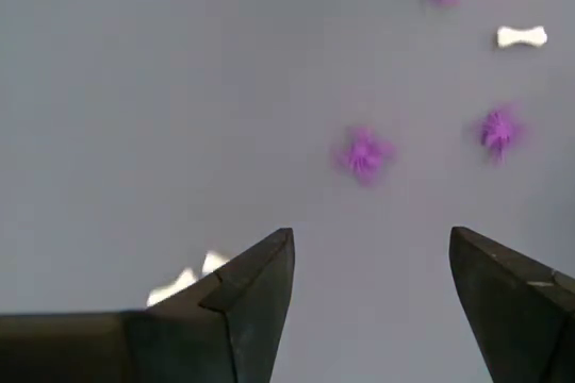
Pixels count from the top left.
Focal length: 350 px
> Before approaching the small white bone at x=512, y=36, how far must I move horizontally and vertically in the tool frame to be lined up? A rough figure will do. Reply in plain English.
The in-plane displacement from the gripper axis to the small white bone at x=512, y=36 amounts to 3 inches to the right and 3 inches up.
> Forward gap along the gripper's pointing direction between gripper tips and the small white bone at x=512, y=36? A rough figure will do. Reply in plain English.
The gripper's remaining advance to be level with the small white bone at x=512, y=36 is 4 inches.
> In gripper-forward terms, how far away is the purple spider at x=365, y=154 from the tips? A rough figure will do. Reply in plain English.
Looking down the gripper's axis, the fingertips are behind the purple spider at x=365, y=154 by 3 inches.
